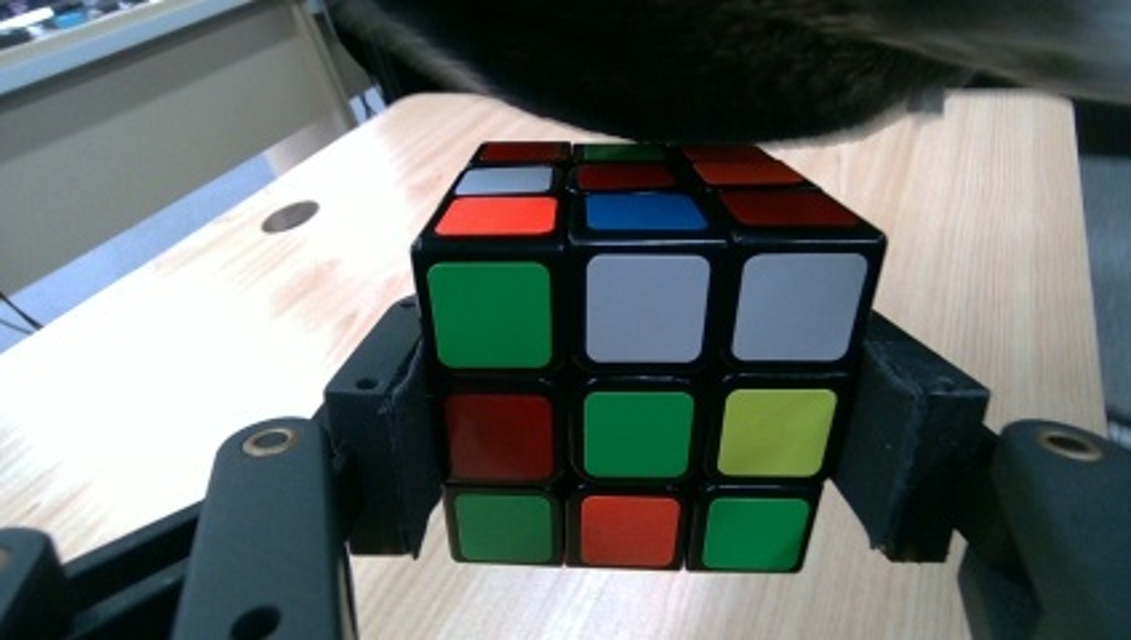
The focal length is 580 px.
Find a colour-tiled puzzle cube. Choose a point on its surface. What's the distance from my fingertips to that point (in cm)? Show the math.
Where the fingertips would meet: pixel (616, 330), depth: about 11.2 cm
Colour-tiled puzzle cube: pixel (646, 388), depth: about 8.3 cm
Ahead = object depth - fingertip depth = 8.3 - 11.2 = -2.9 cm
Right of the fingertips: about 0.2 cm
Down from the fingertips: about 0.8 cm
Total distance = sqrt(ahead^2 + right^2 + down^2) = sqrt((-2.9)^2 + 0.2^2 + 0.8^2) = 3.0 cm
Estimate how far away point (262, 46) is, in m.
1.513
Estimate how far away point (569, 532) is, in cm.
9.4
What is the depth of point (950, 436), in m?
0.071
